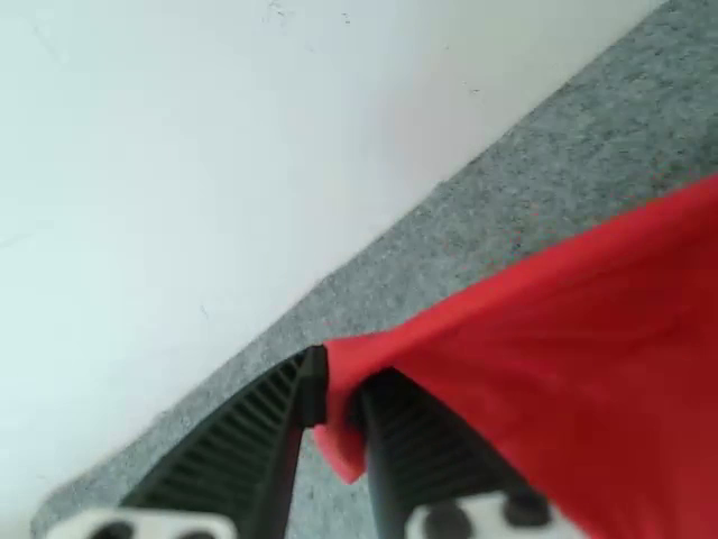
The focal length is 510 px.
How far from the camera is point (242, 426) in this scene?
99 mm

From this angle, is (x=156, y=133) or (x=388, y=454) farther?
(x=156, y=133)

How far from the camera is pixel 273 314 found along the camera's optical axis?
1.239 ft

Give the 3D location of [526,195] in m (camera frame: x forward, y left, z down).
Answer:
(0.292, -0.098, -0.043)

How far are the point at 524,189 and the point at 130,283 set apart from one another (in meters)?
0.239

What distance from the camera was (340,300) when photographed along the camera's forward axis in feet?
1.139

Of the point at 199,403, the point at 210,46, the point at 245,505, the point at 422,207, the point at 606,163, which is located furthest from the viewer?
the point at 199,403

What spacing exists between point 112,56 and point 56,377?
0.229 metres

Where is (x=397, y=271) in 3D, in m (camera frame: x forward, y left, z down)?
(0.328, -0.027, 0.001)

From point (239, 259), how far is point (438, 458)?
0.255 m

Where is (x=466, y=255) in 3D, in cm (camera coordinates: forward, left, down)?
(30.2, -6.5, -0.9)

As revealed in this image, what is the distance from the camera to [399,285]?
0.323m

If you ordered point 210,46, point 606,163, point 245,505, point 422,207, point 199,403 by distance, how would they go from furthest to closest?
point 199,403, point 422,207, point 606,163, point 210,46, point 245,505

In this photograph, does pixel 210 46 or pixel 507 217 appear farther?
pixel 507 217

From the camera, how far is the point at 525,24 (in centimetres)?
27.2

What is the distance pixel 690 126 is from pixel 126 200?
0.287m

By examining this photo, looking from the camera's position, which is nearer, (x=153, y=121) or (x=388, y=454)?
(x=388, y=454)

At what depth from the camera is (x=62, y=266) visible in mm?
275

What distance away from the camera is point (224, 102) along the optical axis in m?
0.241

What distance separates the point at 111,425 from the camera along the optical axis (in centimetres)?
40.7

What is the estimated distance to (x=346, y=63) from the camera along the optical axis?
0.249m

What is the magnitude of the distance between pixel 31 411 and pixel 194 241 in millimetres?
181

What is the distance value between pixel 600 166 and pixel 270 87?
177 millimetres
